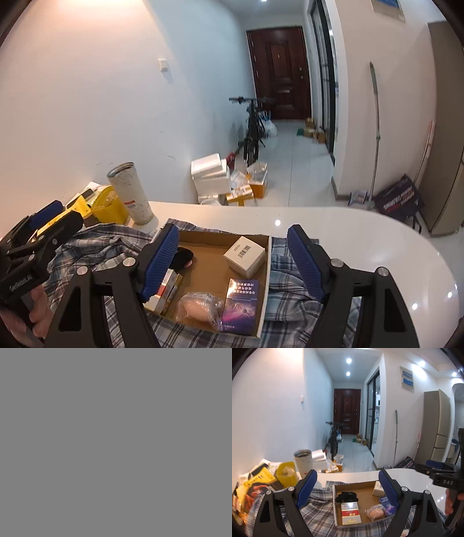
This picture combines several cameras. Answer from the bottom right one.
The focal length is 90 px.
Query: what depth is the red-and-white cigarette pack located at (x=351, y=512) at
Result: The depth is 22.5 cm.
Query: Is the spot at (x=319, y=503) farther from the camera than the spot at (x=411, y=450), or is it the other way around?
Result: The spot at (x=411, y=450) is farther.
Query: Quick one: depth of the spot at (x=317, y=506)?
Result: That's 27.6 cm.
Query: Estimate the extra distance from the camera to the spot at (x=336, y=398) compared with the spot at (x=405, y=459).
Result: Something like 205.1 cm.
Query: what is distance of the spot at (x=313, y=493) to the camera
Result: I'd say 31.0 cm.
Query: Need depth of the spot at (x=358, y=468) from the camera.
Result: The camera is 182.4 cm from the spot at (x=358, y=468).
